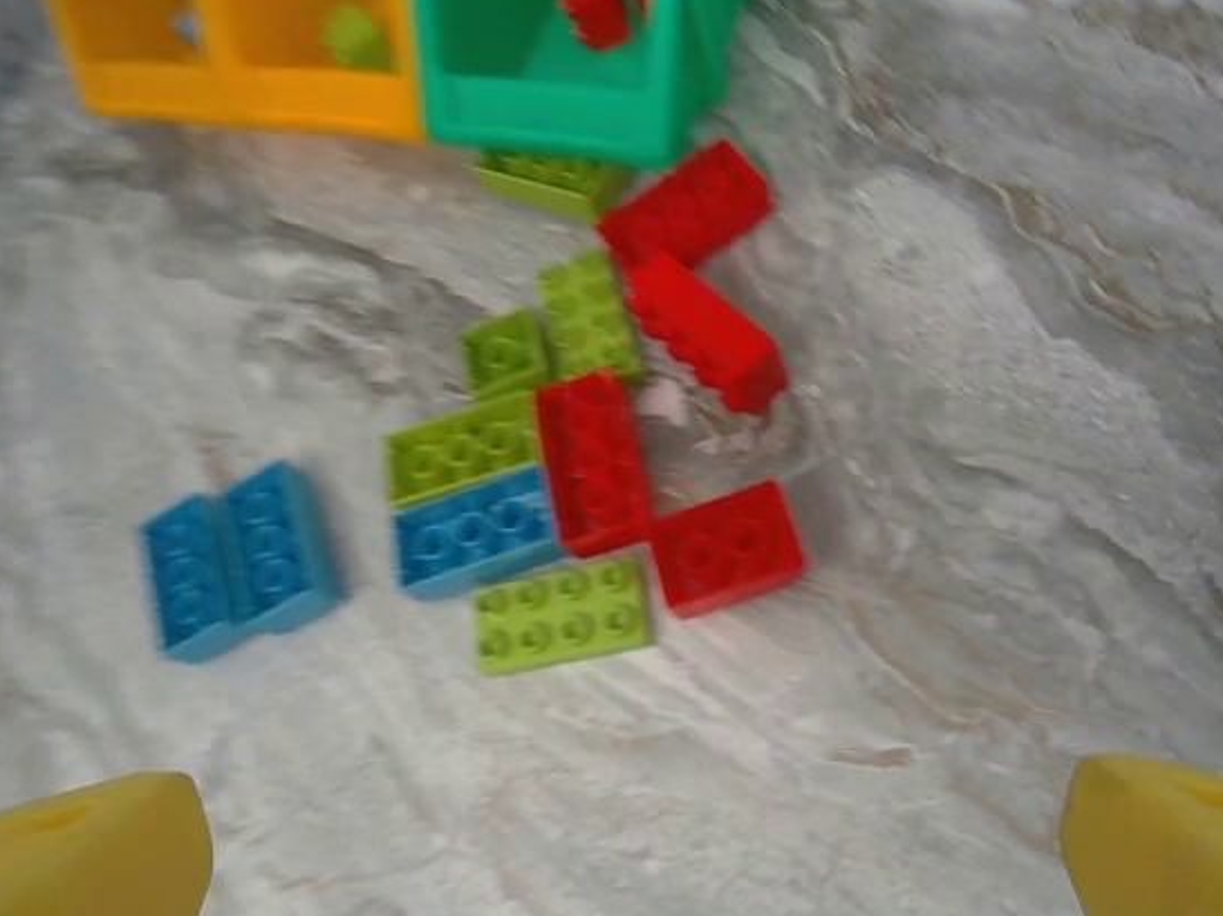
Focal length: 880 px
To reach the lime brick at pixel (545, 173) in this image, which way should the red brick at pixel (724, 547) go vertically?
up
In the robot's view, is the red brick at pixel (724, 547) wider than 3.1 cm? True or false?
true
